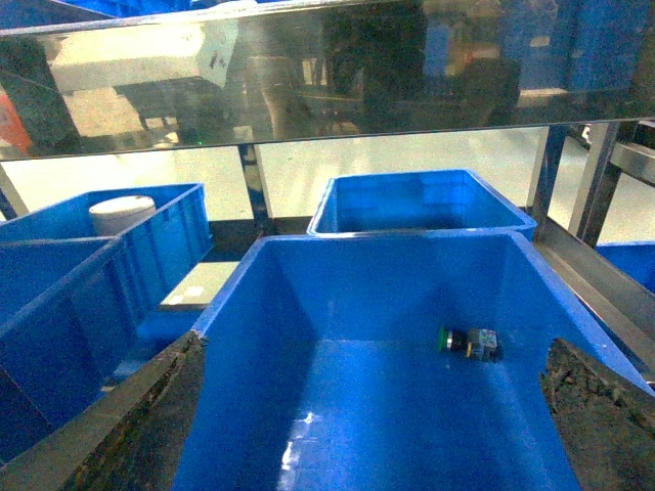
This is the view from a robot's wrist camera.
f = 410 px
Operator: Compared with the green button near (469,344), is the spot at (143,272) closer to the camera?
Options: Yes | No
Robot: No
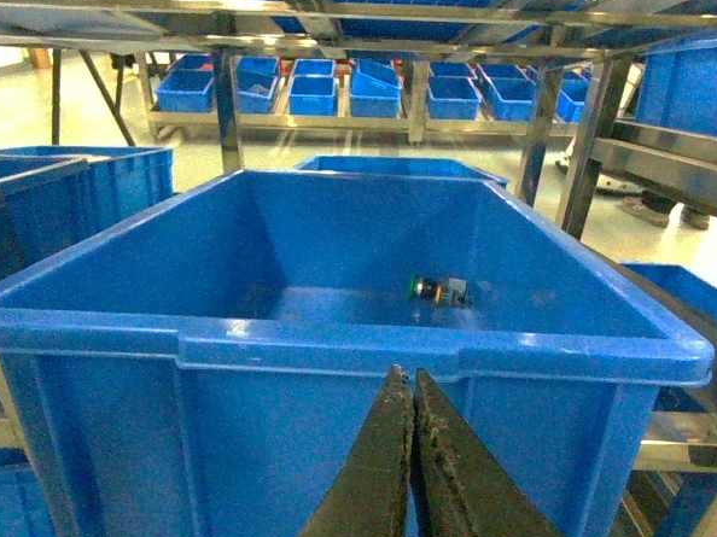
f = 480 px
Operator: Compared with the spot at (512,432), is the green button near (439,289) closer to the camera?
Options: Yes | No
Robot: No
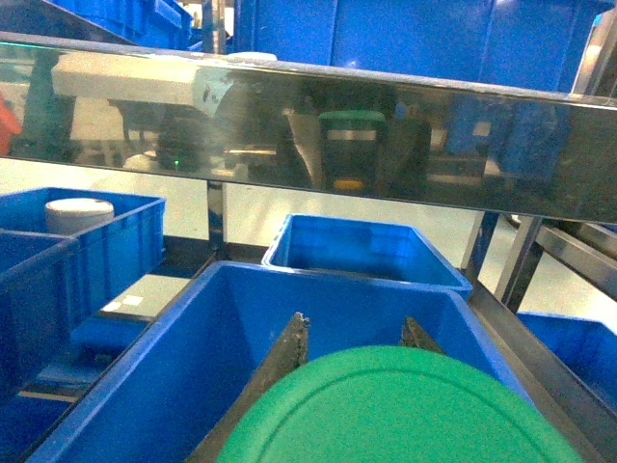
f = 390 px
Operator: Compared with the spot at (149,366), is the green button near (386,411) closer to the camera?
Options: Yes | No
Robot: Yes
